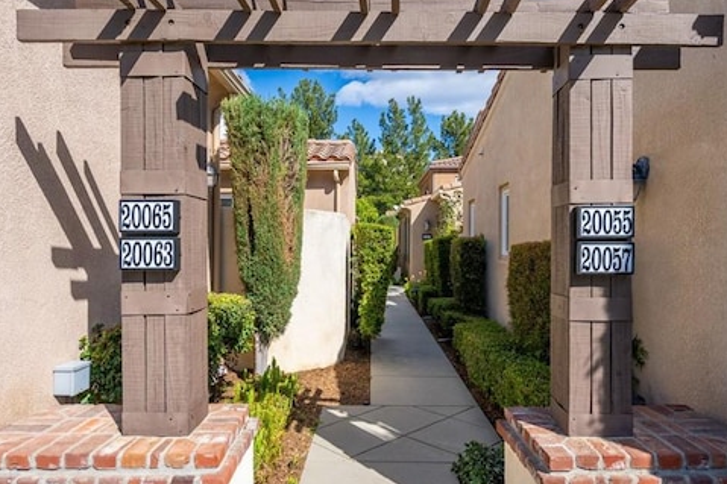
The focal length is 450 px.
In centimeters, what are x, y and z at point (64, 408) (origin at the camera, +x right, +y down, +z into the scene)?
(-251, 140, 379)

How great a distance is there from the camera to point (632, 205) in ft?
10.2

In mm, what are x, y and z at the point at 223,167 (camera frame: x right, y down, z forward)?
(-2960, -1577, 9577)

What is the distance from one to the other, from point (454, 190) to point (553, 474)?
16.2 metres

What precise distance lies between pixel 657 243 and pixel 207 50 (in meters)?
4.28

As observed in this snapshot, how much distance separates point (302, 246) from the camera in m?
8.05

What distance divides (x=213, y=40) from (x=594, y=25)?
2.61 metres

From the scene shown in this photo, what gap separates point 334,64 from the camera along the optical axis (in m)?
3.58

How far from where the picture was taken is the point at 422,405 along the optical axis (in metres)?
6.62

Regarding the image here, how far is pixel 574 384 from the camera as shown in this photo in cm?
317

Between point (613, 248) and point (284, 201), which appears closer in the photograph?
point (613, 248)

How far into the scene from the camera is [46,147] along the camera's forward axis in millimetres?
4080

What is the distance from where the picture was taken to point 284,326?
776 centimetres

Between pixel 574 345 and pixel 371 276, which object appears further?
pixel 371 276

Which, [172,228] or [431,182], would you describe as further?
[431,182]

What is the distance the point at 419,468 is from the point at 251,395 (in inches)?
78.2

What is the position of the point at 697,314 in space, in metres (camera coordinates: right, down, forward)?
(2.71, 0.59, 3.72)

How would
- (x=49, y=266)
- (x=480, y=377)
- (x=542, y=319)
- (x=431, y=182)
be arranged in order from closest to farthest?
(x=49, y=266)
(x=542, y=319)
(x=480, y=377)
(x=431, y=182)

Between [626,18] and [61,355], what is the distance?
5428mm

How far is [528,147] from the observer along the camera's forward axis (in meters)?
7.12

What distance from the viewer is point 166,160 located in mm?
3117

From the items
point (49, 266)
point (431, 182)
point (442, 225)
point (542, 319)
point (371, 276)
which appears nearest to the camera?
point (49, 266)

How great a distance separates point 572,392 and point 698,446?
825mm
